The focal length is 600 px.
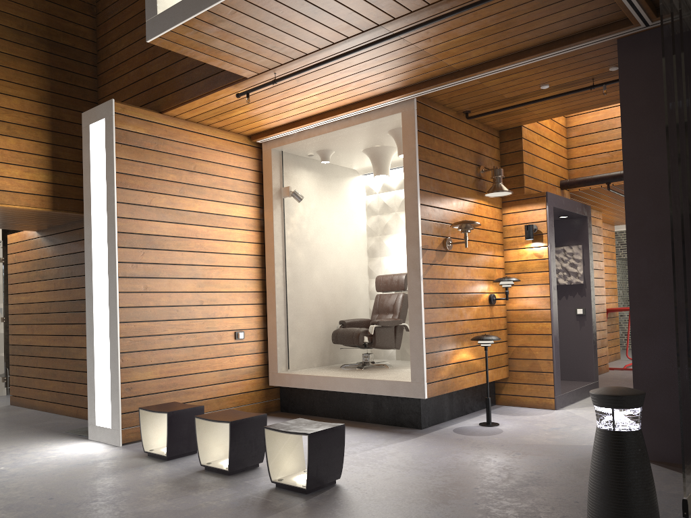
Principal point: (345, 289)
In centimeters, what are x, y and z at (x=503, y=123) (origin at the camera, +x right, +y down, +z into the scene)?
(169, -177, 637)

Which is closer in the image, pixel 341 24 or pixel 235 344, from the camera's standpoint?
pixel 341 24

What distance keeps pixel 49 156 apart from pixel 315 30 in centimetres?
345

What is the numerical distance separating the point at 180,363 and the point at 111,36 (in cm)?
353

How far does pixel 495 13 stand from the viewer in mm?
3954

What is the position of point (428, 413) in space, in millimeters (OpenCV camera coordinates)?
(779, 1177, 5631)

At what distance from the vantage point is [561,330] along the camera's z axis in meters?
7.53

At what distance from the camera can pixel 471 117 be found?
5906mm

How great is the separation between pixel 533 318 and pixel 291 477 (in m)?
3.57

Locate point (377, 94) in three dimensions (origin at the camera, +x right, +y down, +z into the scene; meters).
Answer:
(0.29, -1.75, 5.39)

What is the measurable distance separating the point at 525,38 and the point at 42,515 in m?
4.47

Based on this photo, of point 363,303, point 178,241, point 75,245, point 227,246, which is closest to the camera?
point 178,241

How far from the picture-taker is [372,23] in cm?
403

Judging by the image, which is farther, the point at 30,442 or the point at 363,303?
the point at 363,303

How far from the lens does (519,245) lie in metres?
6.54

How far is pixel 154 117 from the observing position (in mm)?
5646

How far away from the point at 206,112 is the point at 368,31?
2.18 metres

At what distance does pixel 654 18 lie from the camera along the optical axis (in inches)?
156

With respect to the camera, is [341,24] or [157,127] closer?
[341,24]

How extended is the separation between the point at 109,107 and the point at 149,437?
9.60ft

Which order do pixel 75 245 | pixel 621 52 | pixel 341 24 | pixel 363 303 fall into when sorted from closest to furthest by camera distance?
pixel 341 24 < pixel 621 52 < pixel 75 245 < pixel 363 303

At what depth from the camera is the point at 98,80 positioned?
6463 mm

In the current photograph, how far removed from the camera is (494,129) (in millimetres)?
6598
